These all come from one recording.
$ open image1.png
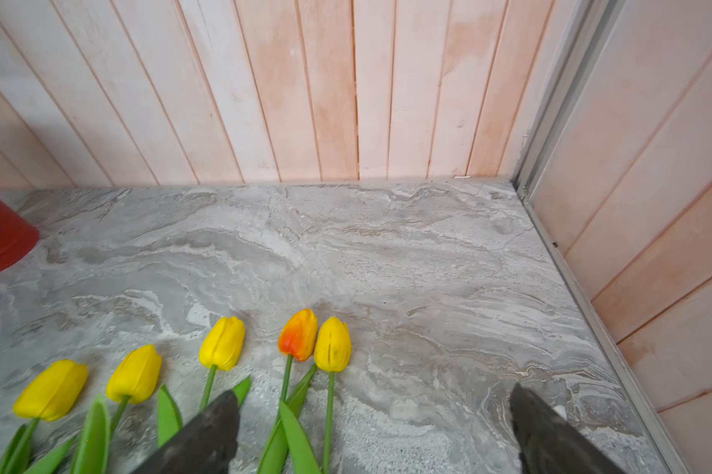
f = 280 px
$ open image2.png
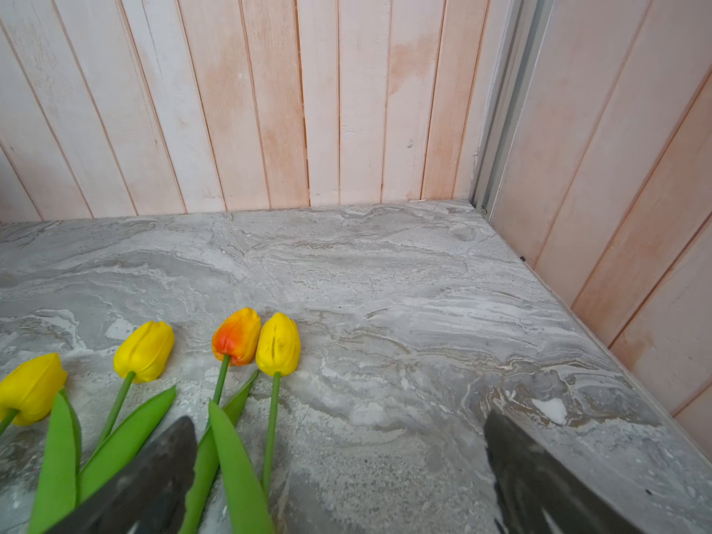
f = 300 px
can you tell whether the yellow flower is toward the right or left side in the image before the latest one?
Left.

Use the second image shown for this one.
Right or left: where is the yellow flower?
Left.

